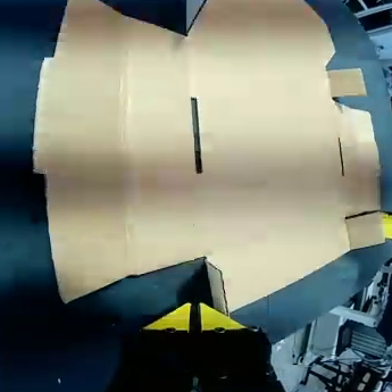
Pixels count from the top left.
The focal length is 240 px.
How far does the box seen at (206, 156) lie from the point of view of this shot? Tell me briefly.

The range from the camera to the box seen at (206, 156) is 133 mm.

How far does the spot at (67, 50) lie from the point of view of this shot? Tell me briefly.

The range from the camera to the spot at (67, 50) is 90 mm.

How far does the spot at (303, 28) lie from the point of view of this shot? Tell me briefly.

The range from the camera to the spot at (303, 28) is 212 mm.

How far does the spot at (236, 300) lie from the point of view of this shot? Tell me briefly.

The range from the camera to the spot at (236, 300) is 141 mm.

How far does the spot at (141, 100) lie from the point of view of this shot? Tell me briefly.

The range from the camera to the spot at (141, 100) is 112 mm.

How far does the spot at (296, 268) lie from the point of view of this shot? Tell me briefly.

The range from the camera to the spot at (296, 268) is 176 mm.

